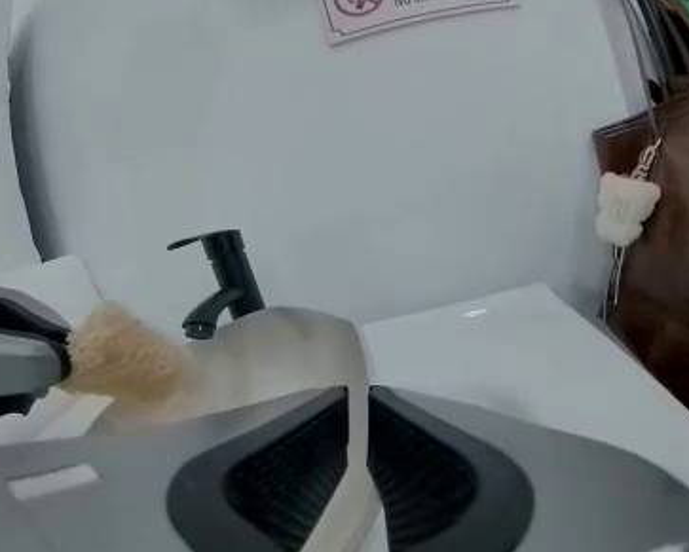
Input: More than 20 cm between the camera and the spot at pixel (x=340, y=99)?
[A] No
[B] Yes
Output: [B] Yes
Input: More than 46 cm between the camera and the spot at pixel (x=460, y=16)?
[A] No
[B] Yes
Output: [A] No
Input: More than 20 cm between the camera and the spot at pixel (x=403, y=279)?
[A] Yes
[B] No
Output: [A] Yes
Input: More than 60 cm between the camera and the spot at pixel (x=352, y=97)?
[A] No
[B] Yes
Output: [A] No
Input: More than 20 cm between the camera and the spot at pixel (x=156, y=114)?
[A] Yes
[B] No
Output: [A] Yes
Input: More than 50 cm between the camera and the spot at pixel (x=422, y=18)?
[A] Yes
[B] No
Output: [B] No
